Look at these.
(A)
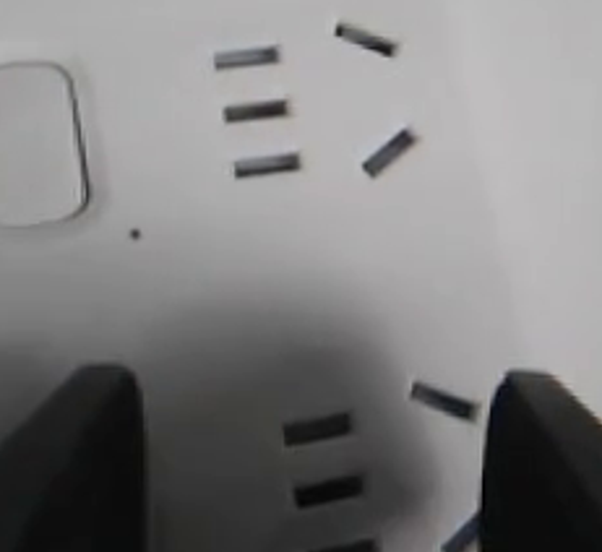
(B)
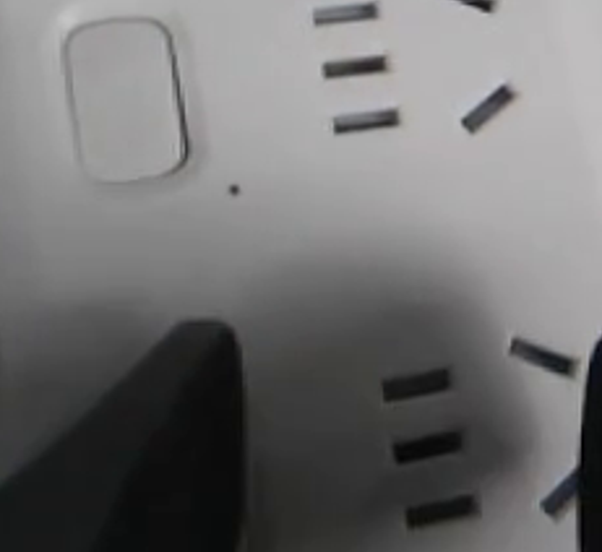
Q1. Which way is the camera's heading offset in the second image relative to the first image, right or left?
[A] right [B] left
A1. B

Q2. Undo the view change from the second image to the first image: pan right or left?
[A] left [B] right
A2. A

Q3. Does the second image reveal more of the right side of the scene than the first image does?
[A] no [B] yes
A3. A

